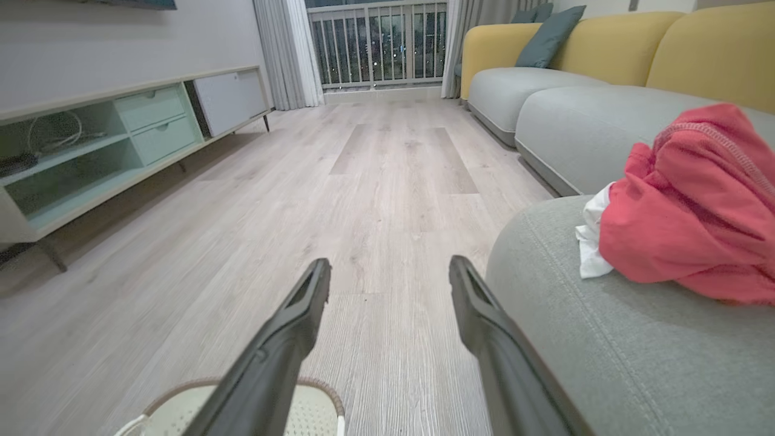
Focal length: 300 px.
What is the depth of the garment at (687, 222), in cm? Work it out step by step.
Real size ≈ 15.0 cm
Edges: (687, 111), (687, 286)
Size in the image = 286 − 111 = 175 px
Depth = focal length × real size / size in the image = 300 × 15.0 / 175 = 25.7 cm
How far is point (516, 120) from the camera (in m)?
1.711
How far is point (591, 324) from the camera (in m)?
0.289
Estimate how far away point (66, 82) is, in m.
1.319
